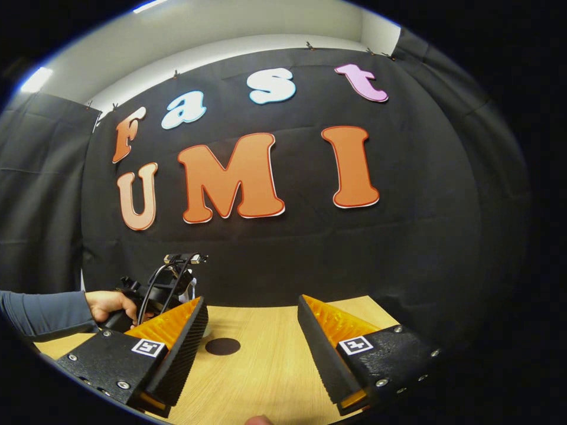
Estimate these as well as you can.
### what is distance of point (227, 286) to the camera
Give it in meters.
About 0.612 m.

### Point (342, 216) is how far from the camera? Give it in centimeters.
Estimated at 54.9 cm.

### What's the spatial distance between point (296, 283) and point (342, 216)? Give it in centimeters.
Close to 28.6 cm.

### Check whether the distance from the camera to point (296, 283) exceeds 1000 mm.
No

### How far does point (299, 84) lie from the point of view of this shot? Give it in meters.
0.557 m or so.

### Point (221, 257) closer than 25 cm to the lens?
No

